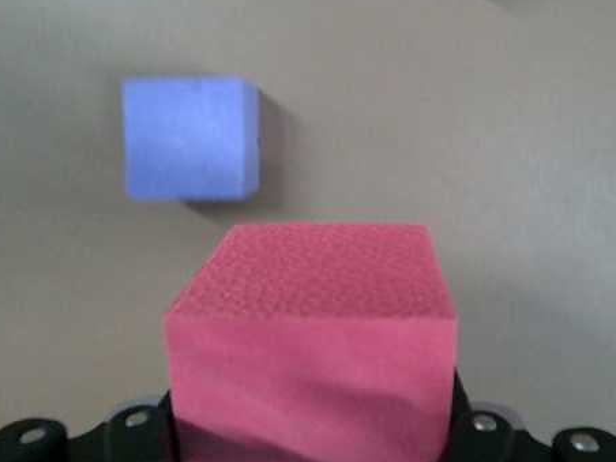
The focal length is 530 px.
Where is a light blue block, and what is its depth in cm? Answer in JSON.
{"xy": [192, 150], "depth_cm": 26.3}
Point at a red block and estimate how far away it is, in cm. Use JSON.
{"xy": [314, 331], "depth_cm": 11.2}
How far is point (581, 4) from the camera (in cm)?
32.1
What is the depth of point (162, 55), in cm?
31.2
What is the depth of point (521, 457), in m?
0.11
